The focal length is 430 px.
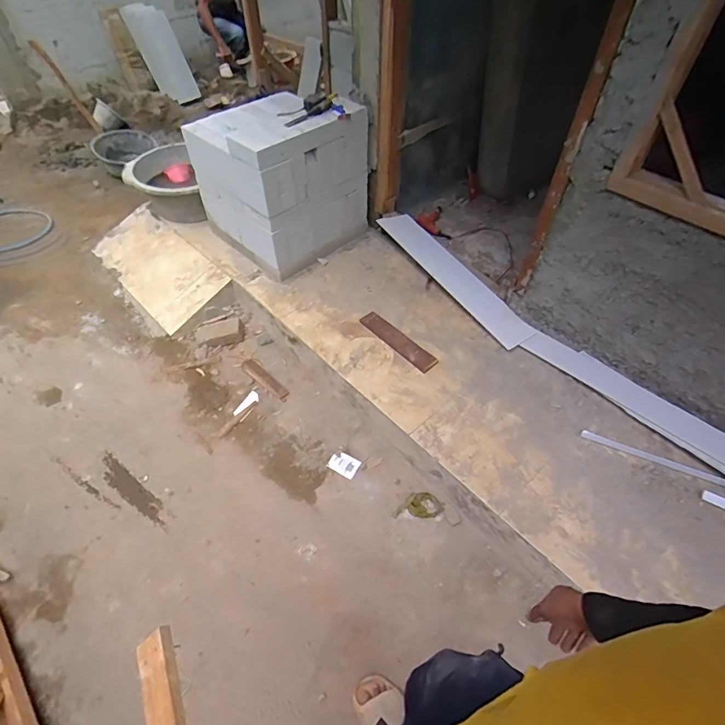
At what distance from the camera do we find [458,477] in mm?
1496

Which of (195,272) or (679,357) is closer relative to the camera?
(679,357)

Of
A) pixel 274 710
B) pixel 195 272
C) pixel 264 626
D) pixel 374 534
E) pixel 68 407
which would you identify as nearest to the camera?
pixel 274 710

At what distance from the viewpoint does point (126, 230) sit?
8.157ft

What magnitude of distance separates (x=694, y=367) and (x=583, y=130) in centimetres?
96.0

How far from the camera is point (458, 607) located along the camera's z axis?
1.38 m

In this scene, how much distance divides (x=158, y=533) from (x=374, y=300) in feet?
4.36

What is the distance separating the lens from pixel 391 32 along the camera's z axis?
165.3cm

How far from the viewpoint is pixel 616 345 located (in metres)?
1.78

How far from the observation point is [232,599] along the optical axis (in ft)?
4.50

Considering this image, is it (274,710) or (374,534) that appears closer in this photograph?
(274,710)

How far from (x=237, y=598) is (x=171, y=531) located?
34.1 cm

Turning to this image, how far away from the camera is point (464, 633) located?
1.33m

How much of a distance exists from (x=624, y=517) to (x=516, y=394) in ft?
1.82

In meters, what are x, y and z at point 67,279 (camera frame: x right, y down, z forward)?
(-1.625, -0.457, 2.378)

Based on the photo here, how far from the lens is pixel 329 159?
6.337ft

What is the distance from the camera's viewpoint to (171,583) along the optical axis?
1.40 metres

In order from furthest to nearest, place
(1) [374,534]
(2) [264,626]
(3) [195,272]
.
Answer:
(3) [195,272]
(1) [374,534]
(2) [264,626]

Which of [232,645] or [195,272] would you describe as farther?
[195,272]

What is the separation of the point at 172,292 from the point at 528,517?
191.7cm

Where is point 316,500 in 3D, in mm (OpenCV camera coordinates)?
(-171, 510, 1591)

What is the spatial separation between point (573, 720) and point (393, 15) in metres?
2.04

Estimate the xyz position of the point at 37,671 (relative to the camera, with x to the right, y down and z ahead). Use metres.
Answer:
(-0.925, 0.880, 1.229)
